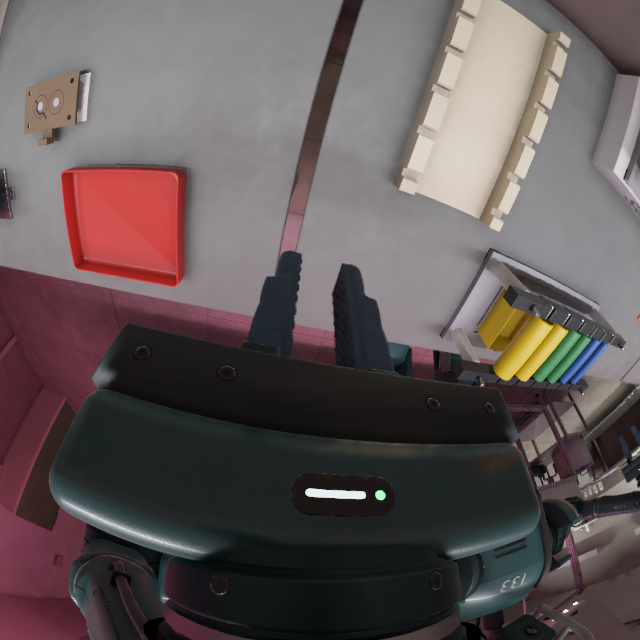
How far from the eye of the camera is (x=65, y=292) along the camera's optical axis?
137.7 cm

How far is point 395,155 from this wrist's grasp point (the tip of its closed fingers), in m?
0.226

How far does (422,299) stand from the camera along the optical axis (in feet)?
1.335

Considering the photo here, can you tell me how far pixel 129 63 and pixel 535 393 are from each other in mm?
3078

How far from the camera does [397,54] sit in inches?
8.01

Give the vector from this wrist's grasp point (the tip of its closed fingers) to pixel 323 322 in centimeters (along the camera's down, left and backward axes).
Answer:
(2.8, -0.6, -28.4)

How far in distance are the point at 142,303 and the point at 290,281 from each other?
1.680 metres

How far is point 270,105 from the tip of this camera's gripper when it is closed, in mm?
234

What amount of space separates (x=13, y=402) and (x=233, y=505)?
360.2 cm

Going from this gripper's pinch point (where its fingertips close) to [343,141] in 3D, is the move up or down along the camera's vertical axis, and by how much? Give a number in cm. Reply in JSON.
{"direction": "up", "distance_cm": 17.3}

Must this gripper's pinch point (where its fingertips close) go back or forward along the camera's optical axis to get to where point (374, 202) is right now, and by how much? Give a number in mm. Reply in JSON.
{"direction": "forward", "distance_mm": 168}

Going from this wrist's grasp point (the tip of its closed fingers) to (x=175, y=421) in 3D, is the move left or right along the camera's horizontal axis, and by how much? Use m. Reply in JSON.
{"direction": "left", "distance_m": 0.026}

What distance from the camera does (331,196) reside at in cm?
31.5

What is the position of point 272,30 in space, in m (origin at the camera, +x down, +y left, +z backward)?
(-0.305, 0.050, -0.187)

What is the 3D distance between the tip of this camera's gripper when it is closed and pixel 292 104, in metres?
0.230

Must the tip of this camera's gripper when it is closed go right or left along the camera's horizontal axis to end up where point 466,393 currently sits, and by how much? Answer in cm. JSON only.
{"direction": "right", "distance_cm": 4.3}

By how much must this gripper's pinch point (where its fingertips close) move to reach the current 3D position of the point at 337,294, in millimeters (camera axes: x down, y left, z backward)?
(12, -10, 12)

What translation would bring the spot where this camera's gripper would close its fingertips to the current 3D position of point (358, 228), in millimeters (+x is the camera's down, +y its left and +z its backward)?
(-89, -49, -190)

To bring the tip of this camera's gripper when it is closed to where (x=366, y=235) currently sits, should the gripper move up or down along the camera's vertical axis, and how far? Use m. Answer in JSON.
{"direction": "up", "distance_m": 0.082}

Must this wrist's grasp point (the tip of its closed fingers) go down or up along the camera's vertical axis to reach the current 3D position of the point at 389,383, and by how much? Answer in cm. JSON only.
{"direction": "down", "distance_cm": 4.1}
